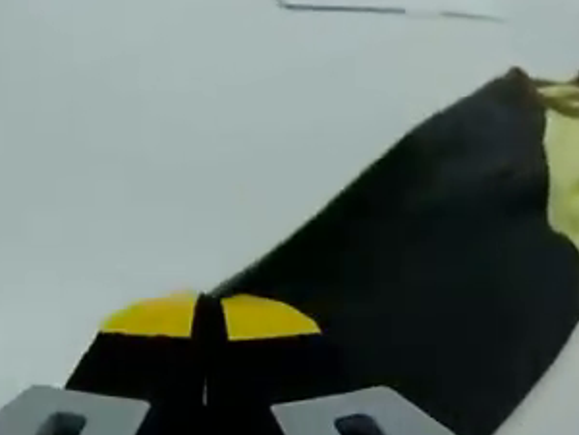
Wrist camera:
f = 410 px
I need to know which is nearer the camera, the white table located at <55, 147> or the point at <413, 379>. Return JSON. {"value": "point at <413, 379>"}
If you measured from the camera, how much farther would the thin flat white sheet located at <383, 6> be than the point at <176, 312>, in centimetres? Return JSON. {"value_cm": 27.0}
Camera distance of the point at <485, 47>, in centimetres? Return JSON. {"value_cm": 34.9}
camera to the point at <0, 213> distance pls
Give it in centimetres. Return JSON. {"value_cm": 16.4}
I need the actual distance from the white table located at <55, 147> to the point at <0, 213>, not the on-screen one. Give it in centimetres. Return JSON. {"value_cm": 5.3}
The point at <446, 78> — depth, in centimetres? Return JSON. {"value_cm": 29.7}
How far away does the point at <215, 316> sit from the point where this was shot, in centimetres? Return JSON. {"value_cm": 11.2}
